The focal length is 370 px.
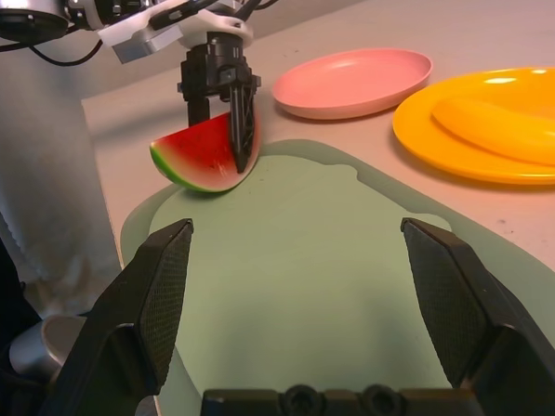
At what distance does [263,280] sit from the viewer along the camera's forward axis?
244mm

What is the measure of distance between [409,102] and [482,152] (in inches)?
3.66

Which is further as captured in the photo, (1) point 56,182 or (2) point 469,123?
(1) point 56,182

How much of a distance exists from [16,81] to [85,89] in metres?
0.126

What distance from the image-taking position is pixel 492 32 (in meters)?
0.487

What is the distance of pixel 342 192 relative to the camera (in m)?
0.298

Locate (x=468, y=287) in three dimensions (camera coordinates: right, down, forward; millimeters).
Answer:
(45, 19, 88)

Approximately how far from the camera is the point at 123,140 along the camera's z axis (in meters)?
0.467

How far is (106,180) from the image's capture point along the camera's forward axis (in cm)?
38.9

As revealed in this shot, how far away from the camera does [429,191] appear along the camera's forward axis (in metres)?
0.279

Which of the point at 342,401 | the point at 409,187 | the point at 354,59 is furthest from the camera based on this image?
the point at 354,59

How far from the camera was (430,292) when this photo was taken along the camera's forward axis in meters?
0.108

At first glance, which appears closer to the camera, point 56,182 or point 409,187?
point 409,187

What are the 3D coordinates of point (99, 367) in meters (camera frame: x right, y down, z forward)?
(-0.035, 0.031, 0.069)

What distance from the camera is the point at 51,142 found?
0.793 metres

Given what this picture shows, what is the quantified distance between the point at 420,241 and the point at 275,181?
8.64 inches

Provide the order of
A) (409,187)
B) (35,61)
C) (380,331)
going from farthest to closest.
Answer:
(35,61) > (409,187) > (380,331)

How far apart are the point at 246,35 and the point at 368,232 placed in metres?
0.219

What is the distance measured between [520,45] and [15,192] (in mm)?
984

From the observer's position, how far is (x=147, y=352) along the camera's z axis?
0.267ft

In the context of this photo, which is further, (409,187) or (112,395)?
(409,187)

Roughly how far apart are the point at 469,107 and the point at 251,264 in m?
0.213

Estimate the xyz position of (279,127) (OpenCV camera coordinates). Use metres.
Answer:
(0.002, -0.090, 0.411)
